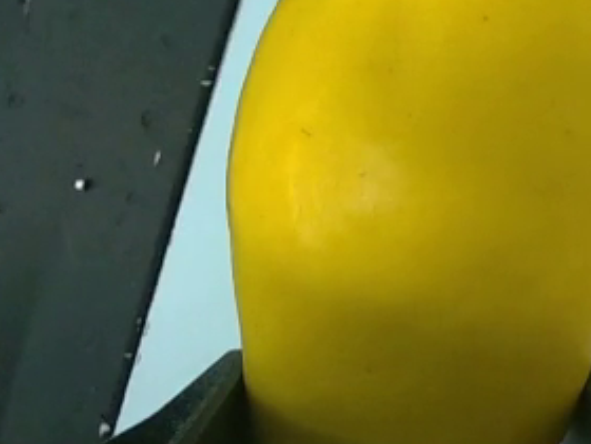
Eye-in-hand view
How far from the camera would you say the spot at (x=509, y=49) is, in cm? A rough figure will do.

Roughly 10 cm from the viewpoint.

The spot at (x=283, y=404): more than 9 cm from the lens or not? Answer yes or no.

yes

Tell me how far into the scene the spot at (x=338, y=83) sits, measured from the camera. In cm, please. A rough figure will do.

Looks like 10 cm.

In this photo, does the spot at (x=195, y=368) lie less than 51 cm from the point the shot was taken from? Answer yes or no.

yes

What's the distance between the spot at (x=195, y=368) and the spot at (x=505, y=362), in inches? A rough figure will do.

The distance is about 8 in.

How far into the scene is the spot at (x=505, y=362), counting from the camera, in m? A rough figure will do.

The spot at (x=505, y=362) sits about 0.11 m away.

